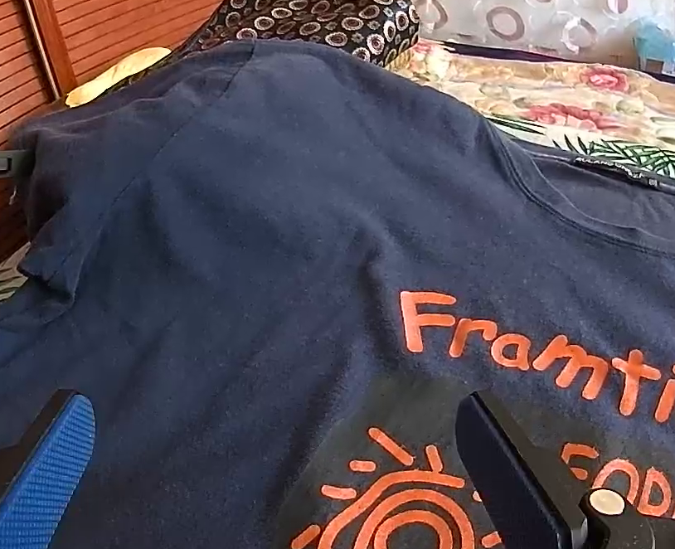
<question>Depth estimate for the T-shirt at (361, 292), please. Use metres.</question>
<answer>Its depth is about 0.264 m.</answer>
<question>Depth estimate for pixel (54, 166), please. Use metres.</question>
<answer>Its depth is about 0.282 m.</answer>
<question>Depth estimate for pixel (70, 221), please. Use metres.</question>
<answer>Its depth is about 0.255 m.</answer>
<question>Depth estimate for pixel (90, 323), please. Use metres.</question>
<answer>Its depth is about 0.262 m.</answer>
